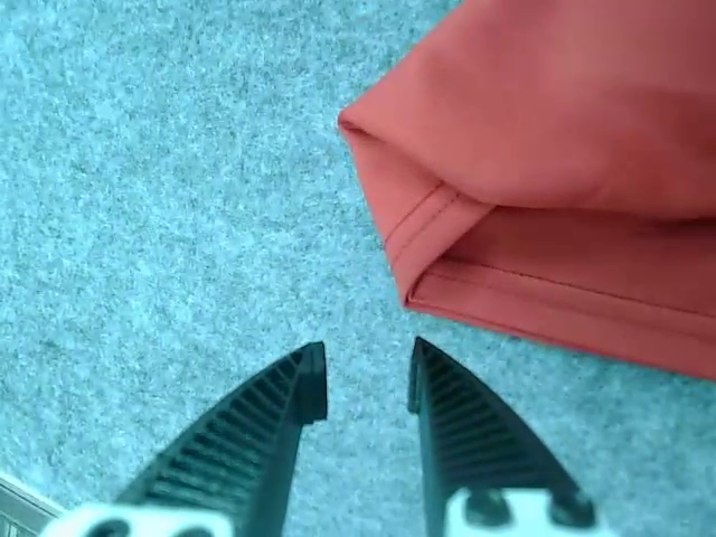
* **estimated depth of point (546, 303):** 0.149 m.
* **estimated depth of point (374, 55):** 0.160 m.
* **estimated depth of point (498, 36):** 0.131 m.
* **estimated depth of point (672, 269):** 0.139 m.
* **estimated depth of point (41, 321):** 0.215 m.
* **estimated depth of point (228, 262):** 0.183 m.
